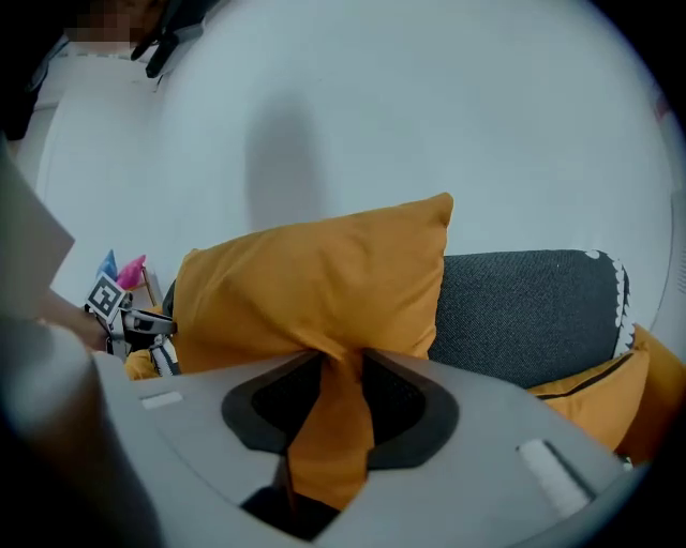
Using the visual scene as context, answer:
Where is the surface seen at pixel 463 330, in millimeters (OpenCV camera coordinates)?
(147, 73, 166)

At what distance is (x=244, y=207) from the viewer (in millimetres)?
344

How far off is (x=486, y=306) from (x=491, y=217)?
133mm

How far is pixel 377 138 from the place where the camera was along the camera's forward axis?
0.685 feet

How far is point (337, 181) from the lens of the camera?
9.92 inches

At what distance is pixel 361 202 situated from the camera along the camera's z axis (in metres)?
0.25

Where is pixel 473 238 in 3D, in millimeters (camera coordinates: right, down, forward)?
(191, -49, 200)

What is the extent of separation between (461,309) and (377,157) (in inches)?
9.72

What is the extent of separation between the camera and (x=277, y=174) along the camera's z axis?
29.0 centimetres

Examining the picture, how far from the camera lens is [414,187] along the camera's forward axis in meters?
0.21

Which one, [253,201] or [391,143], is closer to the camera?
[391,143]

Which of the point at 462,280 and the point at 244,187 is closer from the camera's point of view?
the point at 462,280

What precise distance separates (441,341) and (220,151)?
67.2cm

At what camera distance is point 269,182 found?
0.30 m

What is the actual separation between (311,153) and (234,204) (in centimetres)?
25.2

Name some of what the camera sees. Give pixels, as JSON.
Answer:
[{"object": "piped orange cushion", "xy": [595, 396]}]

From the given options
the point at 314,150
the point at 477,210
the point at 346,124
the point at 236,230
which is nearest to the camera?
the point at 477,210

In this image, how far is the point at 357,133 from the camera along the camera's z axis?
216mm
